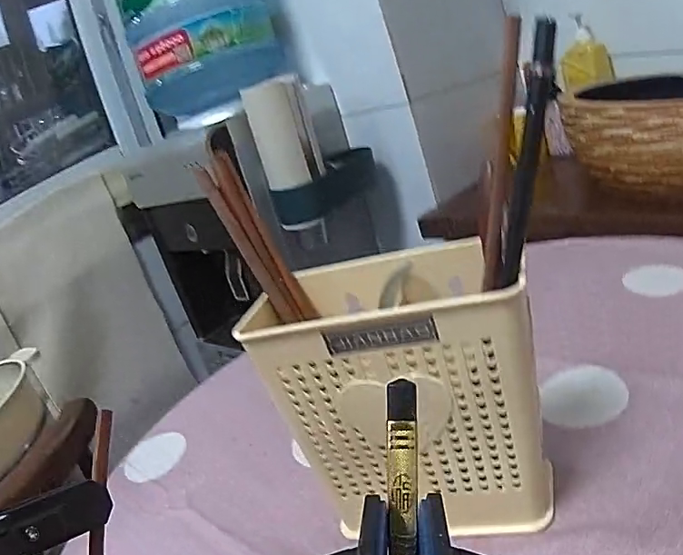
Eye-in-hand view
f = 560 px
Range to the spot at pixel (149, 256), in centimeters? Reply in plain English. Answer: The spot at pixel (149, 256) appears at a camera distance of 111.0 centimetres.
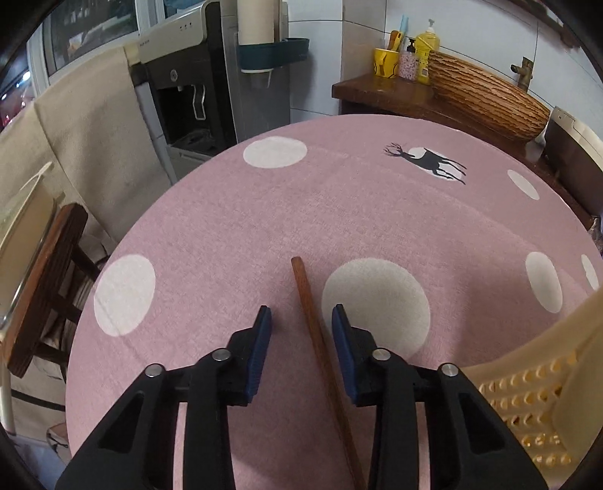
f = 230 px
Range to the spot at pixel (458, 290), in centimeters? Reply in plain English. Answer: The spot at pixel (458, 290) appears at a camera distance of 13.3 centimetres.
